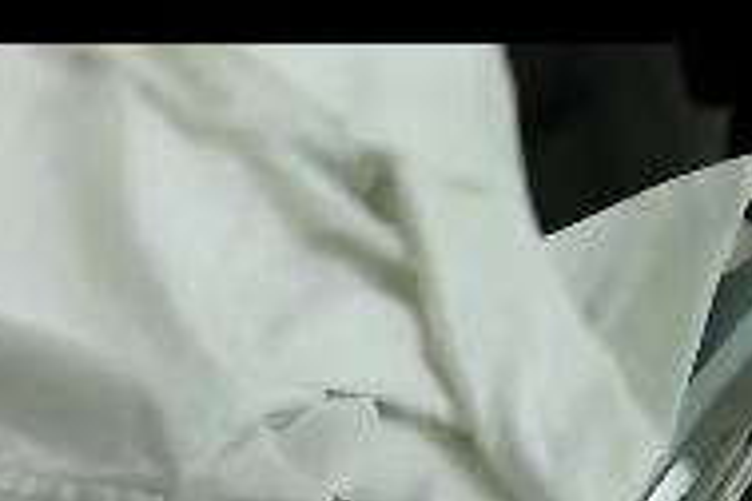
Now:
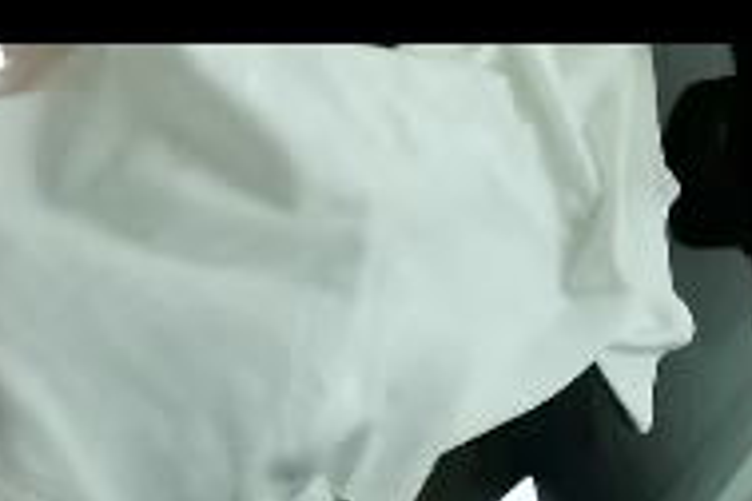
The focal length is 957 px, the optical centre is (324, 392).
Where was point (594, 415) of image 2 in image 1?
hidden
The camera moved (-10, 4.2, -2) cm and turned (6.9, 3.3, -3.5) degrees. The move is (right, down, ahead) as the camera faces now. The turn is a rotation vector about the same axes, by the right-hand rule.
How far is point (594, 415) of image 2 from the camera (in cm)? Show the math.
Same point in image 1: hidden, so can't triangulate
Depth ≈ 56.3 cm
